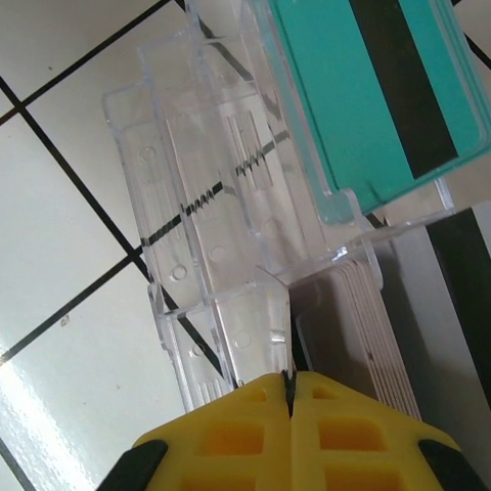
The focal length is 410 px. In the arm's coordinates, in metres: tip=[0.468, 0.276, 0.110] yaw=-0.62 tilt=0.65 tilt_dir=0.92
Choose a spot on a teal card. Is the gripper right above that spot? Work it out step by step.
Teal card: at (384, 92)
Spot straight below the gripper: (285, 363)
Offset right in the image ≈ 0.023 m
Offset up in the image ≈ 0.071 m
Image right, in the arm's axes = (cos(yaw), sin(yaw)) = (cos(-0.62), sin(-0.62)) = (0.814, -0.581)
Image up, in the arm's axes = (-sin(yaw), cos(yaw)) = (0.581, 0.814)
Move = offset right * image right + offset up * image up = 0.023 * (0.814, -0.581) + 0.071 * (0.581, 0.814) = (0.060, 0.044) m
New position = tip + move = (0.468, 0.276) + (0.060, 0.044) = (0.528, 0.320) m
Length of the move = sqrt(0.060^2 + 0.044^2) = 0.074 m
Lined up (within 0.02 m)? 0.074 >= 0.02, so no
